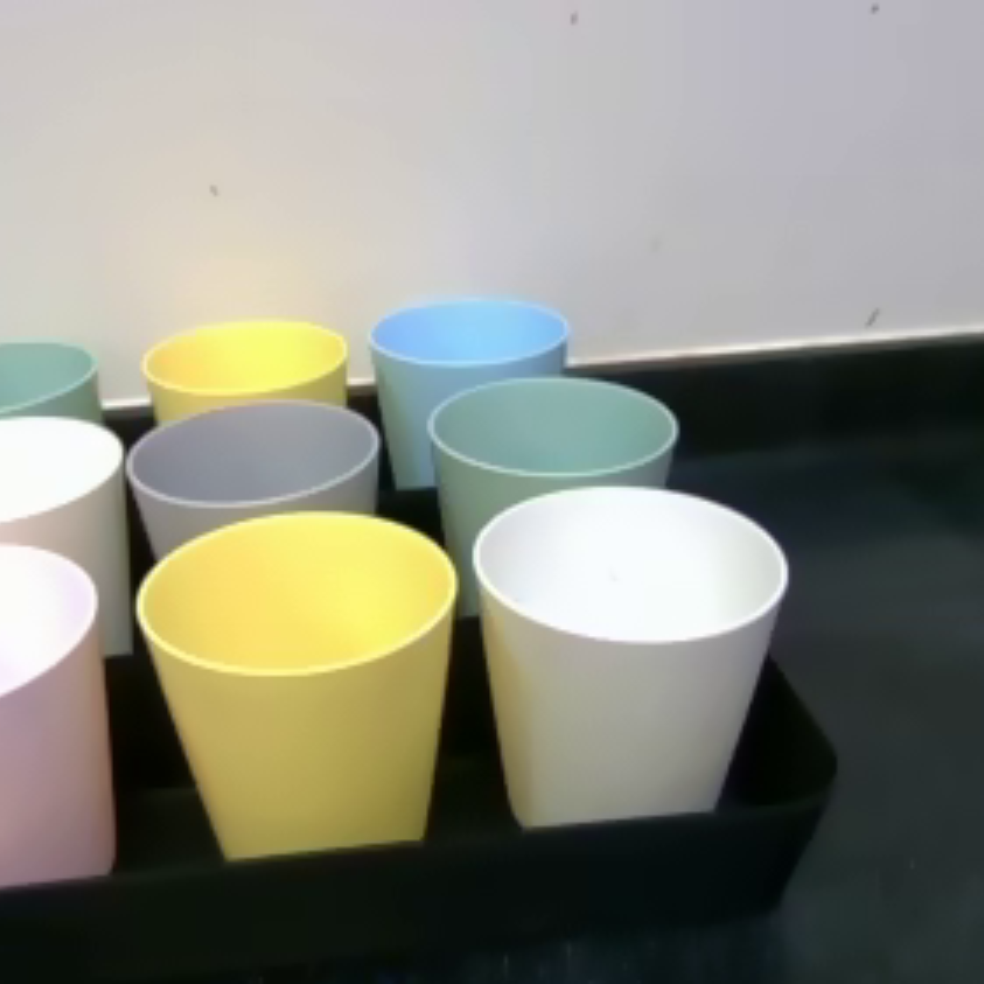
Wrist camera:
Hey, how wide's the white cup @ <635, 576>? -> I'd put it at 0.064 metres.
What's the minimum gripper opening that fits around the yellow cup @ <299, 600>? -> About 0.064 metres.
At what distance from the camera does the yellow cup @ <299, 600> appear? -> About 0.301 metres.
